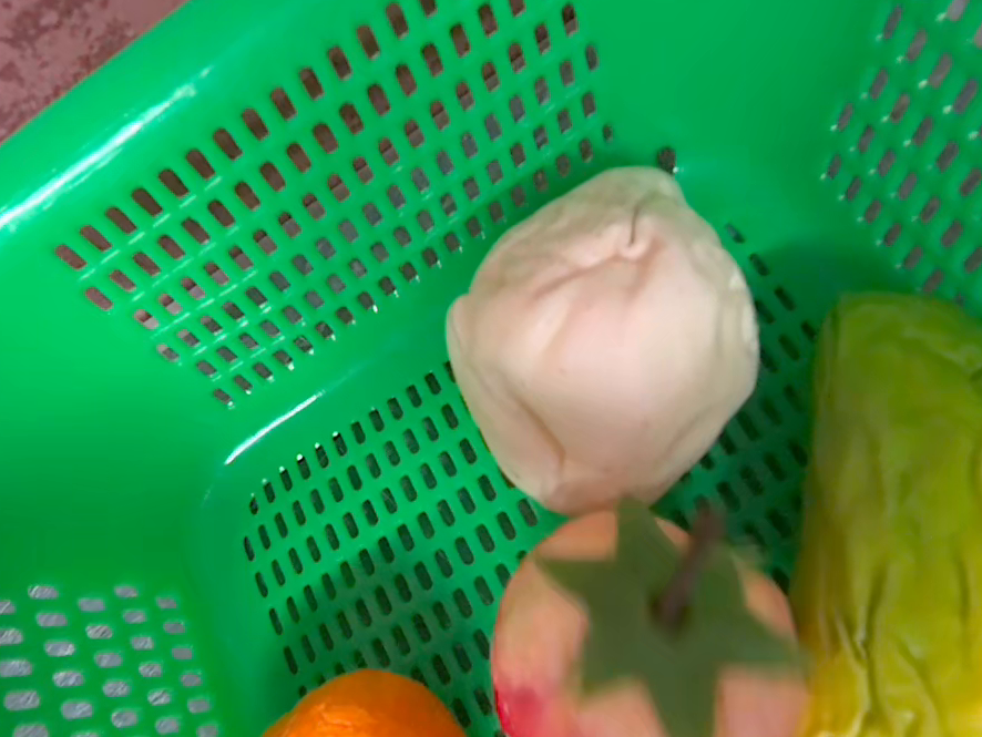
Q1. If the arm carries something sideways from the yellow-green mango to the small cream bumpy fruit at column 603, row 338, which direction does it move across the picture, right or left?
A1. left

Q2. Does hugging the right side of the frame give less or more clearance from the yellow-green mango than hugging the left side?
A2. less

